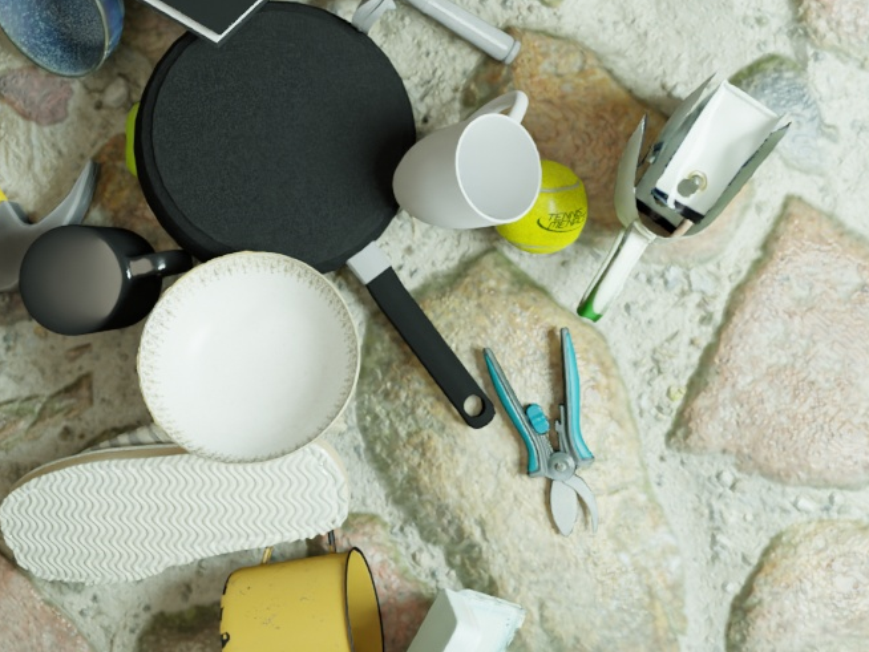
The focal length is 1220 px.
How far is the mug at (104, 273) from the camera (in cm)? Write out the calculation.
Edge pixels: (24, 255), (192, 267)
Physical size ≈ 12.2 cm
Size in pixels = √((192 − 24)² + (267 − 255)²) = 168 px
Distance from the camera = focal length × physical size ÷ size in pixels = 1220 × 12.2 ÷ 168 = 88.6 cm
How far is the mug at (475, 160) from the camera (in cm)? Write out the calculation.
Edge pixels: (393, 174), (541, 174)
Physical size ≈ 10.0 cm
Size in pixels = 541 − 393 = 148 px
Distance from the camera = focal length × physical size ÷ size in pixels = 1220 × 10.0 ÷ 148 = 82.4 cm
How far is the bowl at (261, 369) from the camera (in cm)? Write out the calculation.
Edge pixels: (136, 358), (359, 358)
Physical size ≈ 15.0 cm
Size in pixels = 359 − 136 = 223 px
Distance from the camera = focal length × physical size ÷ size in pixels = 1220 × 15.0 ÷ 223 = 82.1 cm
